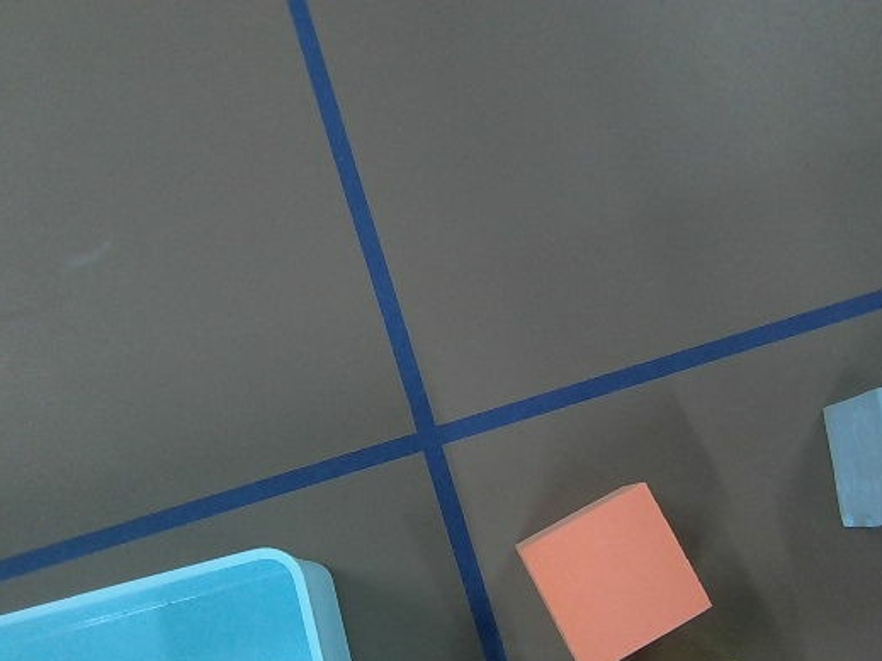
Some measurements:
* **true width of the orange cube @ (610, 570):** 6.3 centimetres
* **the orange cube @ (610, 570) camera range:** 33.7 centimetres
